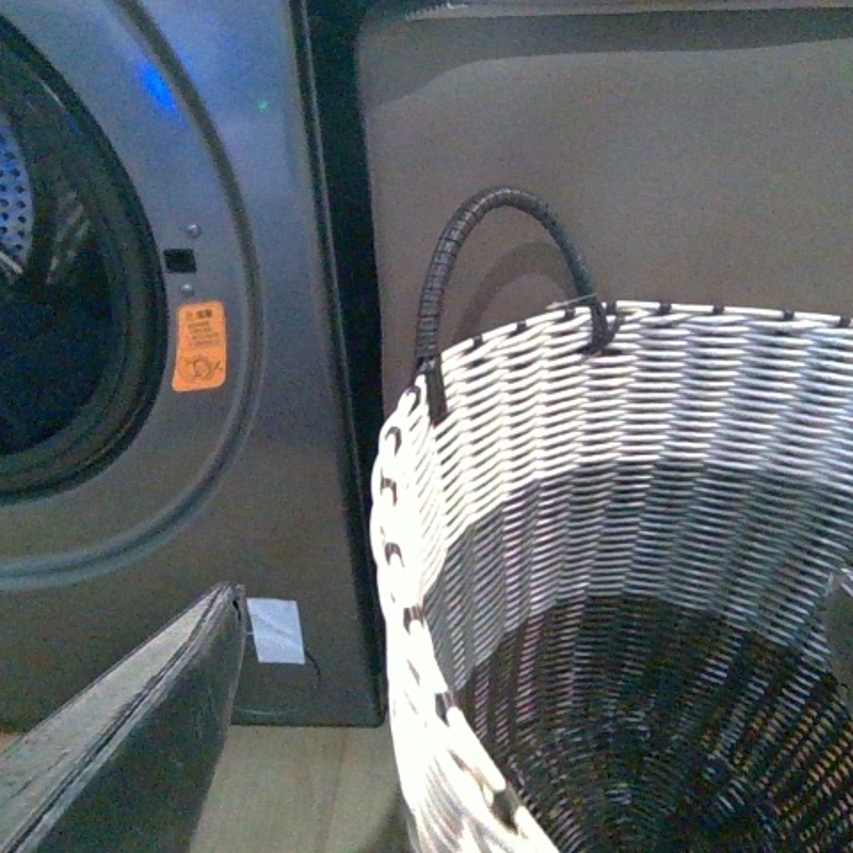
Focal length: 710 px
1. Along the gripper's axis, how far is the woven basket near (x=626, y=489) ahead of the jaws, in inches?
10.5 inches or so.
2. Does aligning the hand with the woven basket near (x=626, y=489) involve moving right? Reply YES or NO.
YES
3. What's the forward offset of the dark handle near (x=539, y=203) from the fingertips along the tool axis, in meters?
It's 0.241 meters.
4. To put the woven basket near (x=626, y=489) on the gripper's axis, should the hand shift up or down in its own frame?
Shift down.
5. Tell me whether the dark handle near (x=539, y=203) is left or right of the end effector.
The dark handle near (x=539, y=203)? right.
